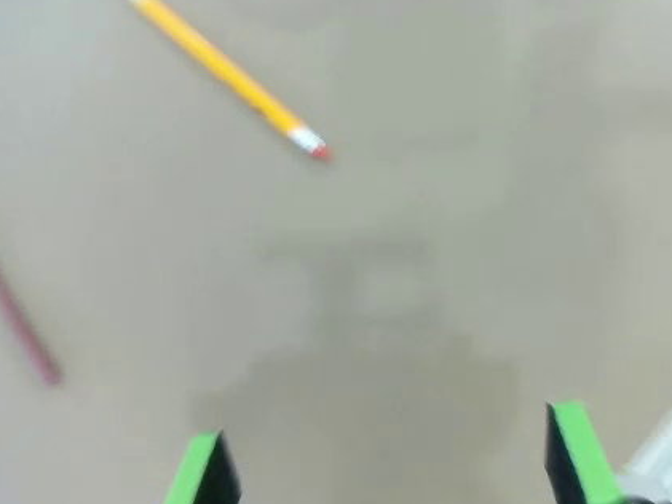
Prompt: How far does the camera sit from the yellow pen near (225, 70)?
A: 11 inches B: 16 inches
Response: A

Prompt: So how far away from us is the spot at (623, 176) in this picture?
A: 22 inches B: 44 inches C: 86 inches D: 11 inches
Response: D

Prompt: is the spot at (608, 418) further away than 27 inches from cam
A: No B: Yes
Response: A

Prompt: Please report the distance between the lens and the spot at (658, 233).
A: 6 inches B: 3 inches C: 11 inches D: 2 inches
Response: C

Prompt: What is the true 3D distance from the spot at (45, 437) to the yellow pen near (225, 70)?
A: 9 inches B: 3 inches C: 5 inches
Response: A

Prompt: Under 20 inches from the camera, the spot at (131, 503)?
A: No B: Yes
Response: B

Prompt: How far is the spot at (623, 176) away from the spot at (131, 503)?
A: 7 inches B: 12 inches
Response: B

